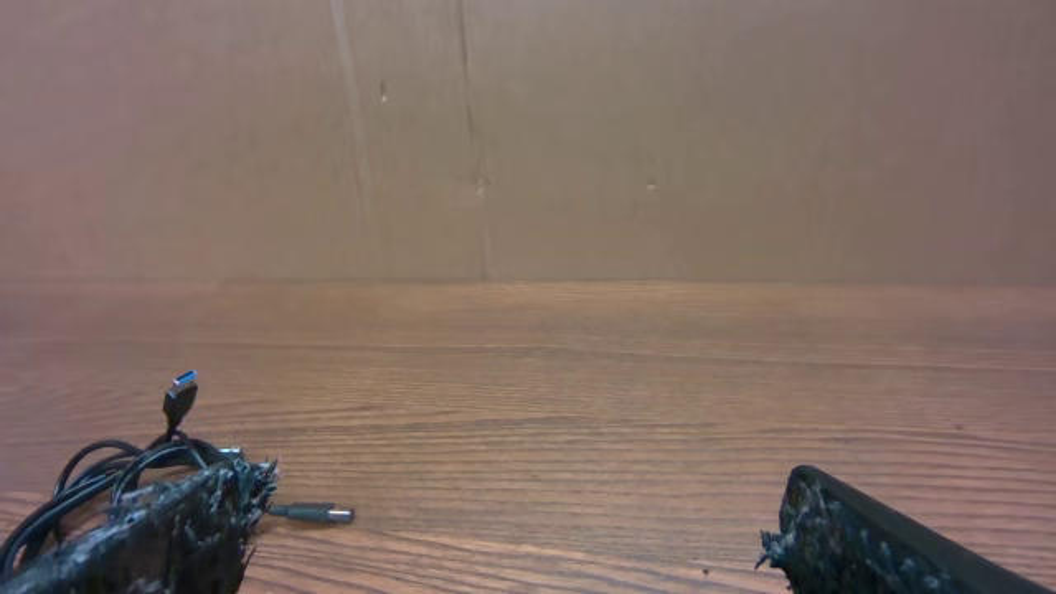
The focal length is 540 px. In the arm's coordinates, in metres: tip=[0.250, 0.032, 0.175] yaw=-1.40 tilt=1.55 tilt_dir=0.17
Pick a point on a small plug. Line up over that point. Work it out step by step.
Small plug: pixel (309, 512)
Where the gripper would land: below the picture
Error right in the picture ≈ -0.146 m
Error up in the picture ≈ 0.170 m
Picture right, in the arm's axes = (cos(yaw), sin(yaw)) = (cos(-1.40), sin(-1.40)) = (0.170, -0.985)
Picture up, in the arm's axes = (-sin(yaw), cos(yaw)) = (0.985, 0.170)
Move = error right * picture right + error up * picture up = -0.146 * (0.170, -0.985) + 0.170 * (0.985, 0.170) = (0.143, 0.173) m
New position = tip + move = (0.250, 0.032) + (0.143, 0.173) = (0.393, 0.205) m
Distance to move = sqrt(0.143^2 + 0.173^2) = 0.224 m
Lined up to begin with (within 0.02 m)? 0.224 >= 0.02, so no
